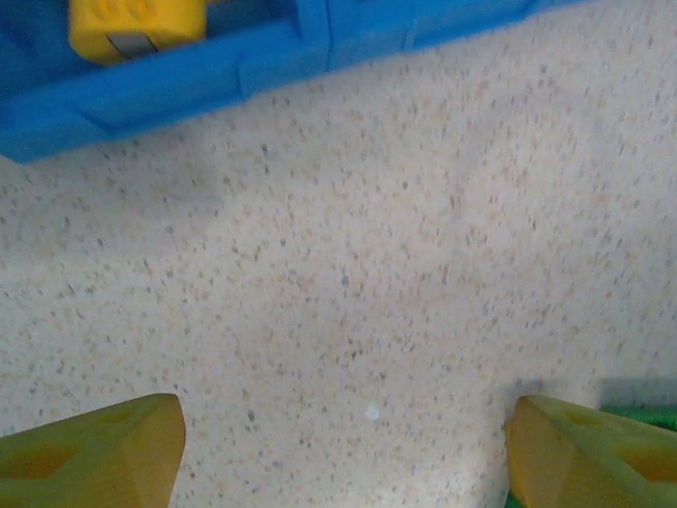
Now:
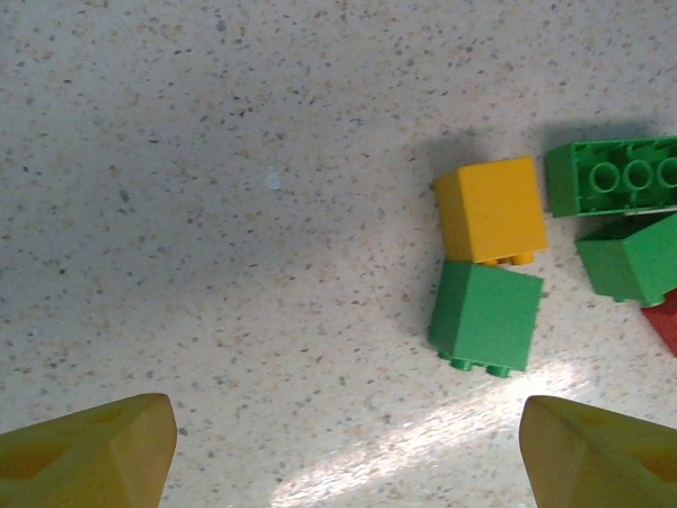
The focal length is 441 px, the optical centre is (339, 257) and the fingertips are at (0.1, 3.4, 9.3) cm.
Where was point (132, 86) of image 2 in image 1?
[268, 325]
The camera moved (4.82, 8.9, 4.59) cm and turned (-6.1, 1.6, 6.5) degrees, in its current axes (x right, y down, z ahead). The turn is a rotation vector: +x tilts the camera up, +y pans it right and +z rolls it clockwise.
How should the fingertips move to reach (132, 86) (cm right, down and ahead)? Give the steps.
Match in image 1: (268, 325)
Lens distortion: small
With the camera's turn undone = (268, 325) rotated by (6.1, -1.6, -6.5) degrees = (262, 286)
Parallax in y = 286 - 86 = 200 px
Pixels from centre = 286 - 257 = 29 px
Depth = (focal length * move down - pixels from centre * move ahead) / parallax = (441 * 8.9 - 29 * 4.59) / 200 = (3924.9 - 133.11) / 200 = 3791.79 / 200 = 19.0 cm
Right of the camera = (x - centre x) * depth / focal length = (132 - 339) * 19.0 / 441 = -8.9 cm
Down from the camera = (y - centre y) * depth / focal length = (86 - 257) * 19.0 / 441 = -7.4 cm
From the fingertips = (right, down, depth) - fingertips = (-8.9, -7.4, 19.0) - (0.1, 3.4, 9.3) = (-9.0, -10.8, 9.7) cm
Between the fingers? no
